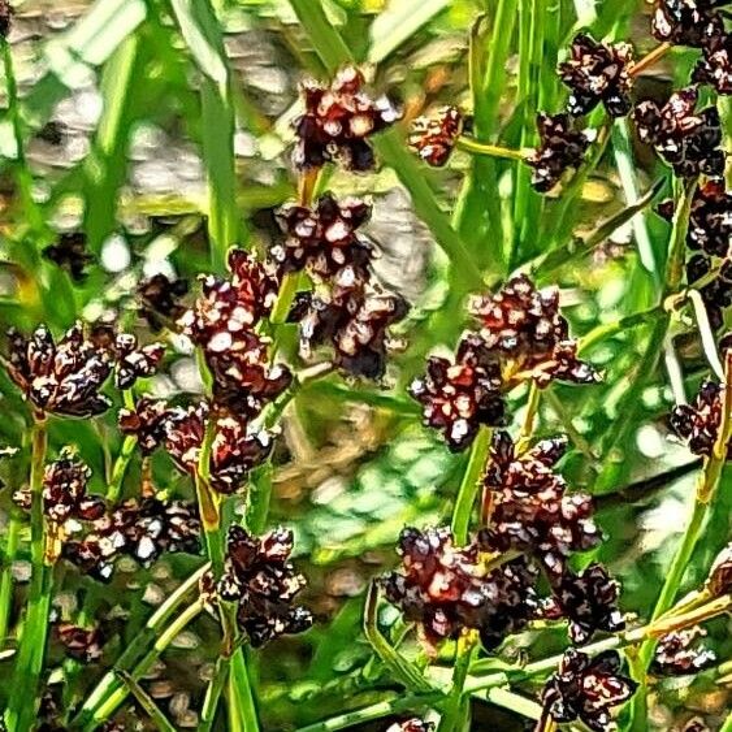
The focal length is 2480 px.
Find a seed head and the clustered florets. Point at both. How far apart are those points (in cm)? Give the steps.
Seed head: pixel (339, 122), depth ≈ 22.6 cm
Clustered florets: pixel (499, 360), depth ≈ 24.1 cm
Difference in the image plane ≈ 2.7 cm
Depth difference = 24.1 - 22.6 = 1.5 cm
Total distance = √(difference in the image plane² + depth difference²) = √(2.7² + 1.5²) = 3.1 cm
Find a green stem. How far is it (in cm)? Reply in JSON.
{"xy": [138, 646], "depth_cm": 27.9}
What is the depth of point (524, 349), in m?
0.24
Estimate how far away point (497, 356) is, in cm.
23.9
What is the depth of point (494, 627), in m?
0.24
